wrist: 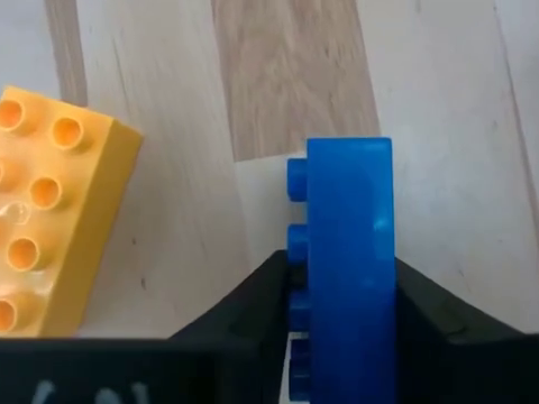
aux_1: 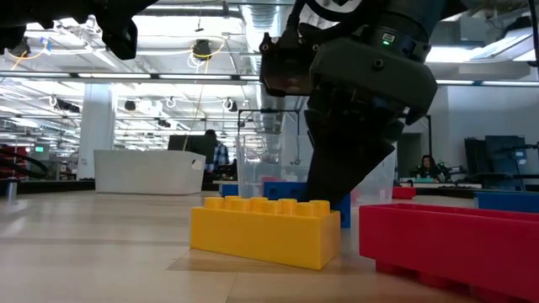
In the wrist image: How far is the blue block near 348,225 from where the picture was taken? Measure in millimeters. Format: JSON {"value_mm": 77}
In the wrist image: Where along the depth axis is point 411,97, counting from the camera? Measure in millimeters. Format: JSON {"value_mm": 108}
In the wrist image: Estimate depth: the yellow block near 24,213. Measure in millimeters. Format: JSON {"value_mm": 96}
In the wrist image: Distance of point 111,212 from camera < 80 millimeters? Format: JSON {"value": false}
